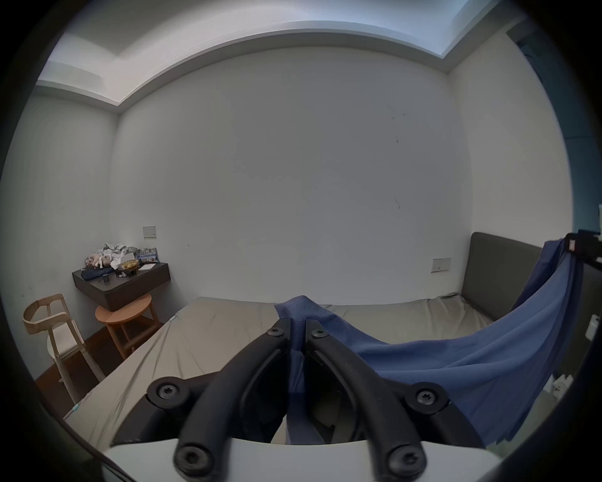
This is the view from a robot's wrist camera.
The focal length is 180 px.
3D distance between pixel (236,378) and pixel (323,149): 106 cm
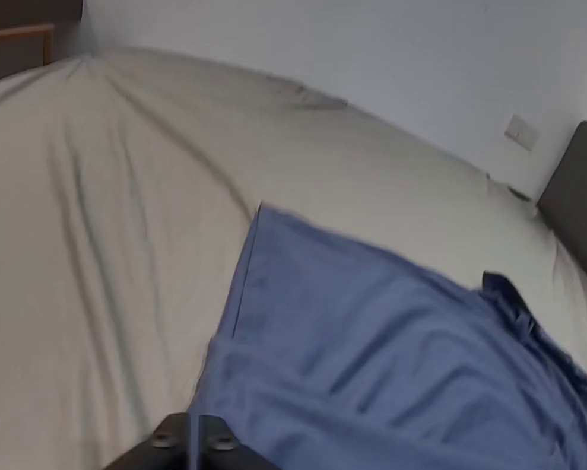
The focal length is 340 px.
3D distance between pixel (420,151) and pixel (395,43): 44 cm
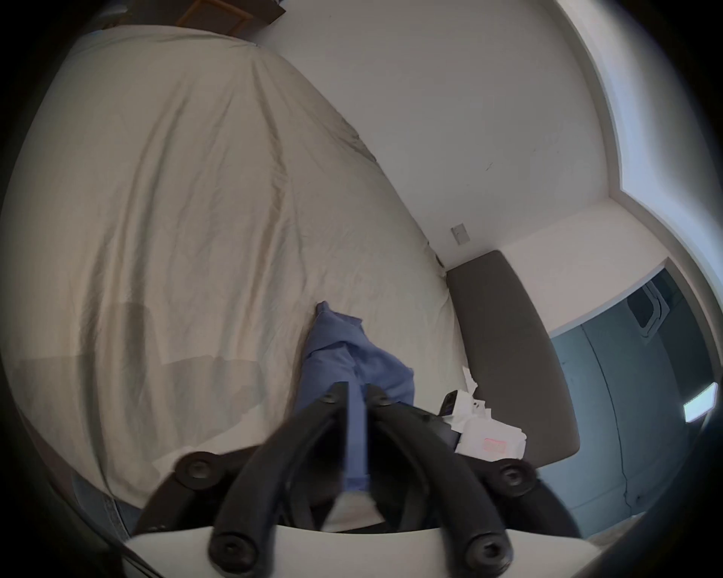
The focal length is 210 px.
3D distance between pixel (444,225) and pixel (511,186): 59 cm
